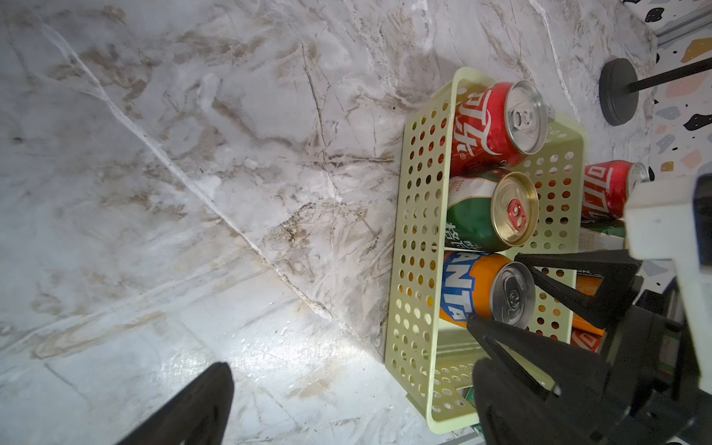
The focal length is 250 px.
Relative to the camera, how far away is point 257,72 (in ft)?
0.722

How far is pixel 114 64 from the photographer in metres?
0.181

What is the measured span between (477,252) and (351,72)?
20.5cm

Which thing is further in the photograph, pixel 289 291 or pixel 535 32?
pixel 535 32

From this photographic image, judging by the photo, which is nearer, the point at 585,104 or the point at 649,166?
the point at 585,104

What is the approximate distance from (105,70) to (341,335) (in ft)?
0.917

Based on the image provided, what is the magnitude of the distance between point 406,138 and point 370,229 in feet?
0.334

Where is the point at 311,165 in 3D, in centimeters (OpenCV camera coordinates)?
(-4.0, -6.0, 24.3)

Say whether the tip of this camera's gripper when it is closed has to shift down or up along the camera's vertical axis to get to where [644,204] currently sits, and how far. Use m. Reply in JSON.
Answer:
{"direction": "up", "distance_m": 0.063}

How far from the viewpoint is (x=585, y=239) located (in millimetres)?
295

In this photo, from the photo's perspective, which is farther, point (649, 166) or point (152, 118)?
point (649, 166)

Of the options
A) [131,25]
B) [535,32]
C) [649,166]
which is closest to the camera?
[131,25]

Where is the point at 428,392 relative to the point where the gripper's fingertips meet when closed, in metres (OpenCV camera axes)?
(0.063, 0.073, 0.110)

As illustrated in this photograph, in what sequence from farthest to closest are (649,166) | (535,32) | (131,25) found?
(649,166), (535,32), (131,25)

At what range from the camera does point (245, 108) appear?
0.217 metres

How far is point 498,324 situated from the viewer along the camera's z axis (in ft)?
0.583

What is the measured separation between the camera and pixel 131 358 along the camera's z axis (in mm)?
190

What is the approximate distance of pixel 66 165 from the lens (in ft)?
0.565

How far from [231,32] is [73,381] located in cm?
27.7

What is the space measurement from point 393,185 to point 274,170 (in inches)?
5.10

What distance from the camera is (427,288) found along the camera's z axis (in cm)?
21.7

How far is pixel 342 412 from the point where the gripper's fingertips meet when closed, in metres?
0.212

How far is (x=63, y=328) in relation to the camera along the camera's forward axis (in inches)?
6.86

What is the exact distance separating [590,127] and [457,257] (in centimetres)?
45.1

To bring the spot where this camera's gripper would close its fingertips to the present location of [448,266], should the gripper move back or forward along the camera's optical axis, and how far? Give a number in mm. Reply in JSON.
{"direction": "forward", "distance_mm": 119}

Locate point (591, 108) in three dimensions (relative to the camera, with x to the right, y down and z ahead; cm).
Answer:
(42.5, -20.6, 44.4)

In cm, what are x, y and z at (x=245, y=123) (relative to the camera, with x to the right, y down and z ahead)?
(-9.3, -8.9, 21.8)
